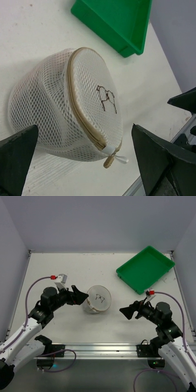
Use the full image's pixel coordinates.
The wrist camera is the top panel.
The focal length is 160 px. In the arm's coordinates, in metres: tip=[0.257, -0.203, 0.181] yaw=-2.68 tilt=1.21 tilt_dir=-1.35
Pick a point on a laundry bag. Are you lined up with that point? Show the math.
Laundry bag: pixel (65, 102)
Spot straight below the gripper: (63, 130)
Error right in the image ≈ -0.005 m
Error up in the image ≈ 0.031 m
Image right, in the arm's axes = (cos(yaw), sin(yaw)) = (cos(-2.68), sin(-2.68)) = (-0.895, -0.445)
Image up, in the arm's axes = (-sin(yaw), cos(yaw)) = (0.445, -0.895)
Move = error right * image right + error up * image up = -0.005 * (-0.895, -0.445) + 0.031 * (0.445, -0.895) = (0.018, -0.026) m
Target = tip + move = (0.257, -0.203) + (0.018, -0.026) = (0.275, -0.229) m
Distance to move = sqrt(0.018^2 + (-0.026)^2) = 0.032 m
Lined up (within 0.02 m)? 0.032 >= 0.02, so no
